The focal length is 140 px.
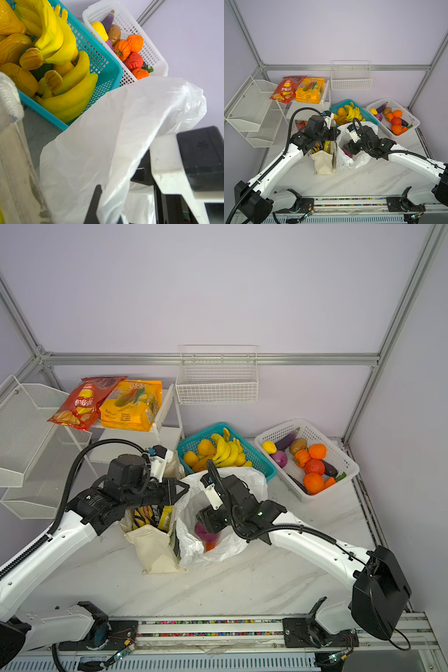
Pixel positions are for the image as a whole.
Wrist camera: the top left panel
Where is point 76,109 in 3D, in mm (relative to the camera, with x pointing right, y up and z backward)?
(-84, 5, -324)

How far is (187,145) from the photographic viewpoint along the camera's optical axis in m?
0.094

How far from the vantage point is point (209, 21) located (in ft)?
1.858

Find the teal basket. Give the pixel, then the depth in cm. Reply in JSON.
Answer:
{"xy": [103, 62], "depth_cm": 42.2}

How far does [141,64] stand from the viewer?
0.560 metres

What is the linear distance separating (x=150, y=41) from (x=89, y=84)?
1.345ft

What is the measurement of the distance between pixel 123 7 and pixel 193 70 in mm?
387

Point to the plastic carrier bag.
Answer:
[103, 142]

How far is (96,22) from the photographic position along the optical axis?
43.8 cm

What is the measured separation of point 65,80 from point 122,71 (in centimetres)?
18.1

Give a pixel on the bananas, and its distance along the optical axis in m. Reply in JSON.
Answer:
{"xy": [60, 40], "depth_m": 0.290}

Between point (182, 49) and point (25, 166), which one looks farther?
point (182, 49)

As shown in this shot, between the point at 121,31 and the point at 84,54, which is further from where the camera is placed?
the point at 121,31

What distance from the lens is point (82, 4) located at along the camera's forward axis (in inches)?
20.34

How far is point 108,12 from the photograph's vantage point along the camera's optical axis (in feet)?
1.858

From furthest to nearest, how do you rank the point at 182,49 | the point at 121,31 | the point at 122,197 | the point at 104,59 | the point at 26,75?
the point at 182,49
the point at 121,31
the point at 104,59
the point at 26,75
the point at 122,197

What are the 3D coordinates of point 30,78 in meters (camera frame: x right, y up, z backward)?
(-0.161, 0.062, -0.269)

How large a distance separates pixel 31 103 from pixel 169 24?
69.1 cm

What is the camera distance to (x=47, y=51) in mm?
277

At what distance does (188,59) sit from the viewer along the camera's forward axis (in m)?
0.644
